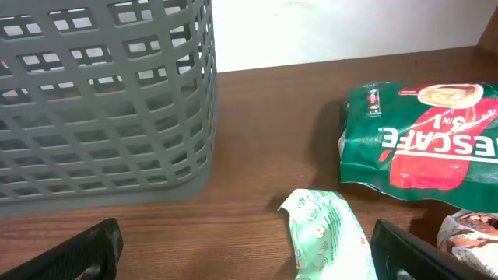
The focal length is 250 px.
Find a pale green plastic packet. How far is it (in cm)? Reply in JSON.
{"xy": [332, 253], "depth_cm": 19.9}
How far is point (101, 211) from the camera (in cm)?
30.7
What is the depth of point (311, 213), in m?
0.239
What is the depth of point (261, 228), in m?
0.270
